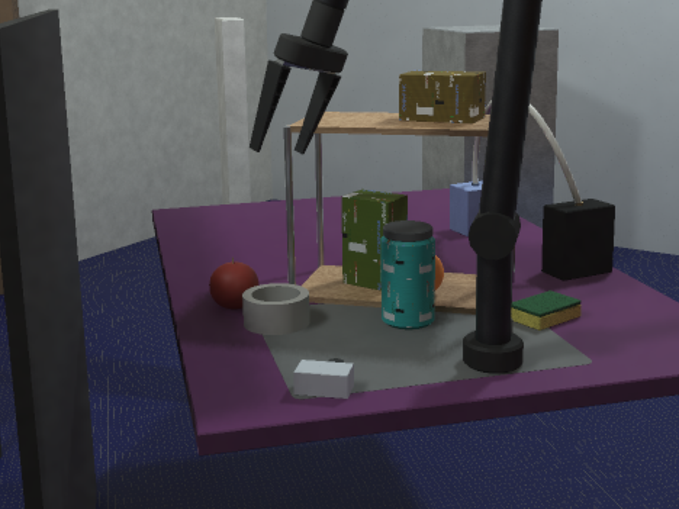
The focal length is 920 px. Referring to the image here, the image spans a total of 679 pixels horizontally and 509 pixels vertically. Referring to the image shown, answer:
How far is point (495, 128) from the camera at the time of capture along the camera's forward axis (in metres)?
1.183

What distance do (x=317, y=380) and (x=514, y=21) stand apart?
516mm

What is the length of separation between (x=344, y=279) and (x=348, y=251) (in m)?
0.052

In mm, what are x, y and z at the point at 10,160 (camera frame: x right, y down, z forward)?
(-345, -99, 959)

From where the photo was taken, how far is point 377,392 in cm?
120.9

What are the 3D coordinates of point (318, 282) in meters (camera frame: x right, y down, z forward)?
(-0.036, 0.048, 1.616)

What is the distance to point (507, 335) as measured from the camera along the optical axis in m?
1.265

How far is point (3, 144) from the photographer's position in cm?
95.3

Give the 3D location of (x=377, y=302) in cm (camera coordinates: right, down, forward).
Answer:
(6.3, 7.7, 151.5)

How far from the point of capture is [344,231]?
157.7 cm

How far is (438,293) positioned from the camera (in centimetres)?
154.7

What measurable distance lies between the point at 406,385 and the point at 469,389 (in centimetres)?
8.1

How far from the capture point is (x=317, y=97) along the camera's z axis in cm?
131.1

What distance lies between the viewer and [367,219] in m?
1.544

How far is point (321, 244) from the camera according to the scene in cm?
169.7
